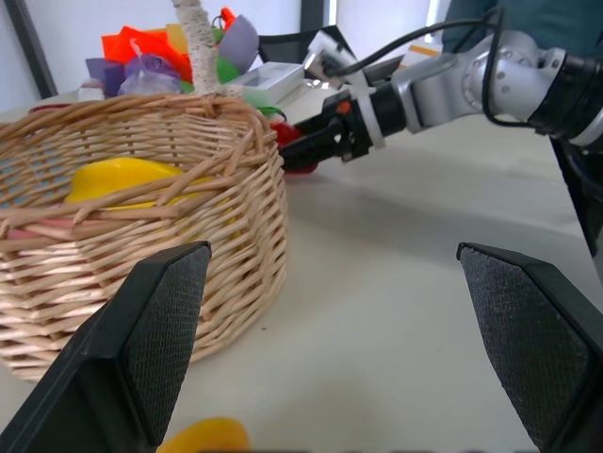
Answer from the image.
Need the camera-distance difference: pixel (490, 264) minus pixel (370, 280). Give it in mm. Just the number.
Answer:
-174
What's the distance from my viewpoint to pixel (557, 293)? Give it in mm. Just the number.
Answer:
68
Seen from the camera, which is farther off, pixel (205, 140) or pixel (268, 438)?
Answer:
pixel (205, 140)
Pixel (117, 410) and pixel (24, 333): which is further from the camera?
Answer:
pixel (24, 333)
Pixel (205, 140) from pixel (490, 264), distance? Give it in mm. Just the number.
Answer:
259
